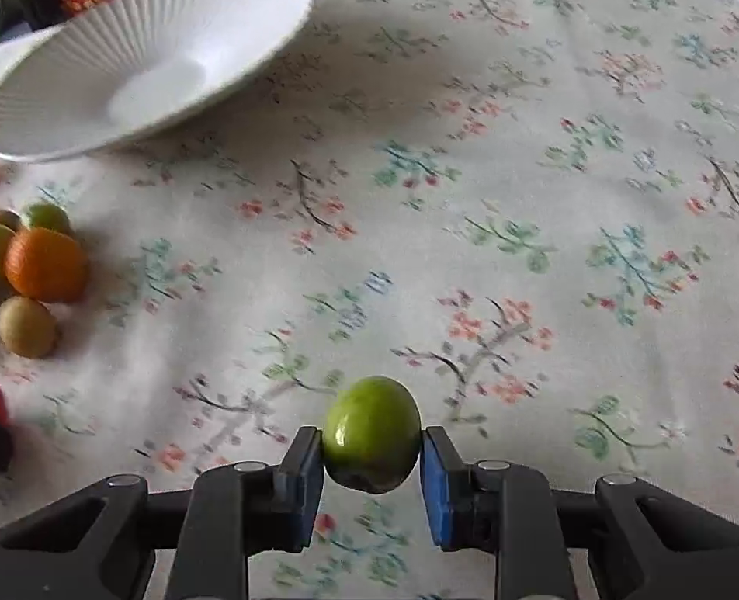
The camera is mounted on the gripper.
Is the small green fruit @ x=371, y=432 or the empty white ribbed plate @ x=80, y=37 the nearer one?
small green fruit
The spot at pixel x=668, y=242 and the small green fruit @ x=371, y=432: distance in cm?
16.1
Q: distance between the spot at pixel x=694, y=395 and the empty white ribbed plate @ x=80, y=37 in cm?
41.8
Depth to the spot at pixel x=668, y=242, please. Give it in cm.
21.7
